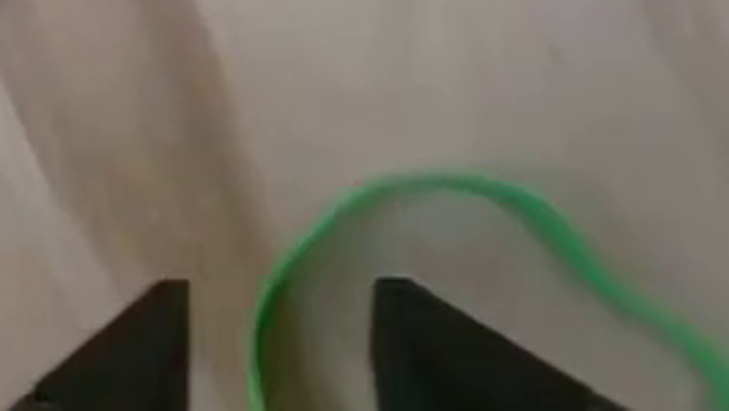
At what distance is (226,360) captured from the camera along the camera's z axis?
0.12m

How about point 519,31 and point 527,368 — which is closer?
point 527,368

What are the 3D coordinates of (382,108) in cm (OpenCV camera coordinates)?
(0.2, -1.3, 11.8)

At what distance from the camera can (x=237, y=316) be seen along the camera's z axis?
11.5 centimetres

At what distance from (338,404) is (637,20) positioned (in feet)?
0.21

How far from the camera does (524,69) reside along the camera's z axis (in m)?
0.12

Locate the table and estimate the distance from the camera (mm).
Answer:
(154, 28), 113 mm

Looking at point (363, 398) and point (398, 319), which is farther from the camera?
point (363, 398)

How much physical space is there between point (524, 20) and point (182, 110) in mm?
47

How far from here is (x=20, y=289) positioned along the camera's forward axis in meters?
0.11

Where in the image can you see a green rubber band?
(598,267)

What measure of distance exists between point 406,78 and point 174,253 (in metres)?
0.04

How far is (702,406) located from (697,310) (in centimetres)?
1.3

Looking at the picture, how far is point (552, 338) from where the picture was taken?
122 millimetres

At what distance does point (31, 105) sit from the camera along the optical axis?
4.34 inches

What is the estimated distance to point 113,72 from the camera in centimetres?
11.2

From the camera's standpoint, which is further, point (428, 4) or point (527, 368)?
point (428, 4)

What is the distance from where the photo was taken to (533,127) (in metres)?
0.12

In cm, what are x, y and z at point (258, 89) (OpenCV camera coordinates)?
(-1.4, -1.5, 11.5)
